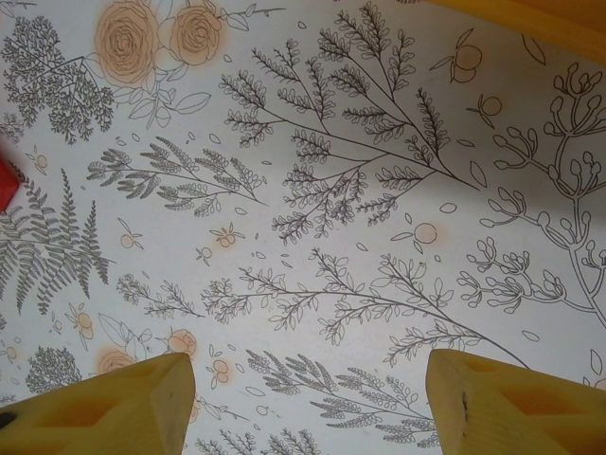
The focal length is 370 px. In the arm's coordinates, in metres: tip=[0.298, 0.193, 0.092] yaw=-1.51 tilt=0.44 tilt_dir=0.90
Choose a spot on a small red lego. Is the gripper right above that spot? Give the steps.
Small red lego: pixel (9, 182)
Where the gripper would land: (366, 281)
Error right in the picture ≈ -0.216 m
Error up in the picture ≈ 0.046 m
Picture right, in the arm's axes = (cos(yaw), sin(yaw)) = (cos(-1.51), sin(-1.51)) = (0.061, -0.998)
Picture up, in the arm's axes = (-sin(yaw), cos(yaw)) = (0.998, 0.061)
Move = error right × picture right + error up × picture up = -0.216 × (0.061, -0.998) + 0.046 × (0.998, 0.061) = (0.033, 0.218) m
Goal = tip + move = (0.298, 0.193) + (0.033, 0.218) = (0.331, 0.411) m
Length of the move = √(0.033² + 0.218²) = 0.220 m
Lined up (within 0.02 m)? 0.220 ≥ 0.02, so no
